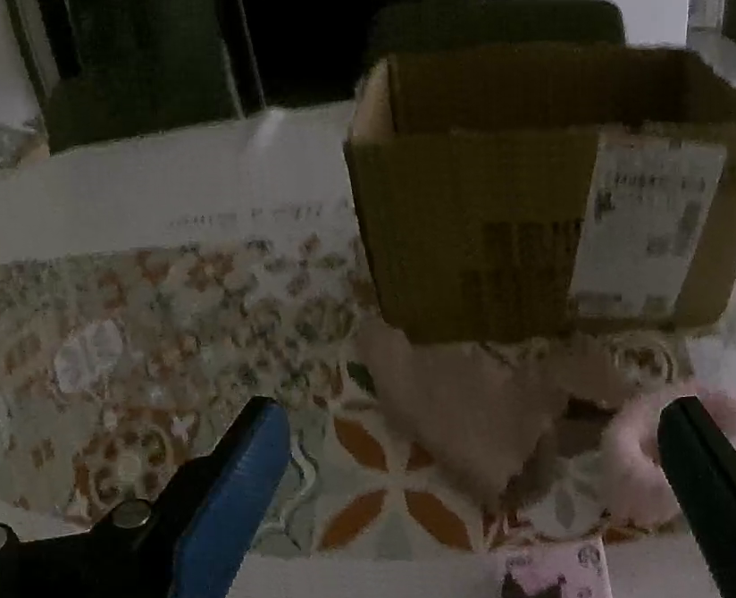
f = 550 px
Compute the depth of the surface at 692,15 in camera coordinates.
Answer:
It's roughly 276.9 centimeters from the lens.
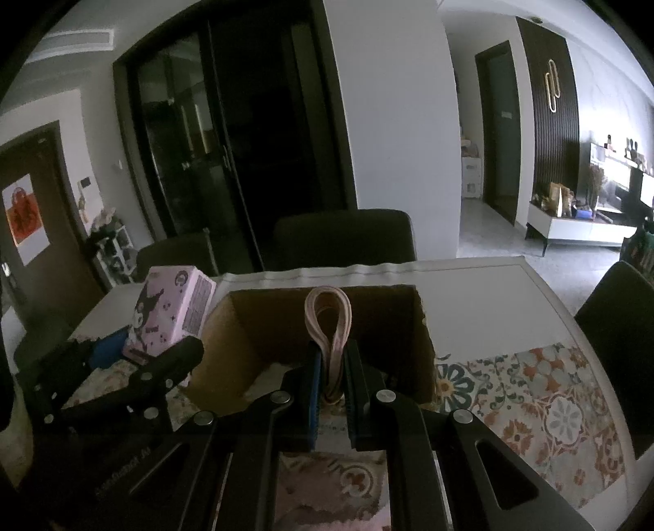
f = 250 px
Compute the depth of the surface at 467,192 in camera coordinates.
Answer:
It's roughly 296.1 centimeters from the lens.
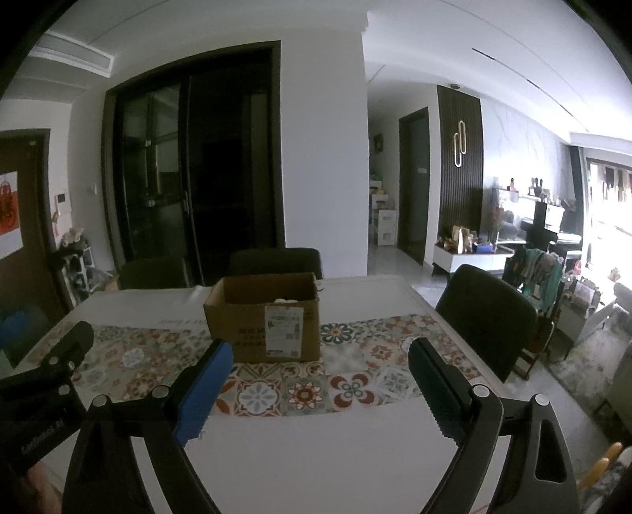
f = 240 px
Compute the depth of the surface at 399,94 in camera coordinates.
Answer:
It's roughly 242.9 centimeters from the lens.
